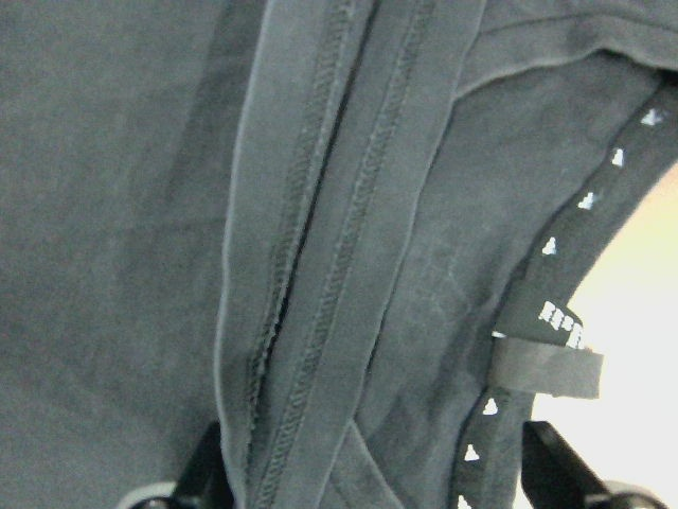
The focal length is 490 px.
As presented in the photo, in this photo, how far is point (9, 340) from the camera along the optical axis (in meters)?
0.15

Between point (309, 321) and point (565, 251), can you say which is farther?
point (565, 251)

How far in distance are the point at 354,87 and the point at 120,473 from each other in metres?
0.15

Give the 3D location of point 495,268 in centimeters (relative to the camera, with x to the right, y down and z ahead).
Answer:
(5.8, 0.6, 18.5)

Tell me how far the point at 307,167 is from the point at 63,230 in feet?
0.27

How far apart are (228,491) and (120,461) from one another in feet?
0.19

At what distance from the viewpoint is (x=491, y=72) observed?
0.17 m

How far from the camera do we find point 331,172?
0.17 m

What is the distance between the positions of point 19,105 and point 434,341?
15.9cm

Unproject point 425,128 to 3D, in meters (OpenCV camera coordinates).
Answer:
(0.029, -0.043, 0.169)

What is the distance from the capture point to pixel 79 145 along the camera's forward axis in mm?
156

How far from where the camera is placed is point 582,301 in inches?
7.74

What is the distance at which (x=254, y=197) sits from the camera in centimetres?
15.7

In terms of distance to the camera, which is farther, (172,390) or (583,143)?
(583,143)

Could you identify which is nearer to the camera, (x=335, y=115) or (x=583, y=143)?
(x=335, y=115)

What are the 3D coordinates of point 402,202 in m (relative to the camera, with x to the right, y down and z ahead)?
(0.021, -0.018, 0.169)

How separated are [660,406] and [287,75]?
19.8 cm

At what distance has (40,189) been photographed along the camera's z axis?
0.15m

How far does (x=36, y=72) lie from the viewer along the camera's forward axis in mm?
151

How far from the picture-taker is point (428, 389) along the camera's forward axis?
185mm

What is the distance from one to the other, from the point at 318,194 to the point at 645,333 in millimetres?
149
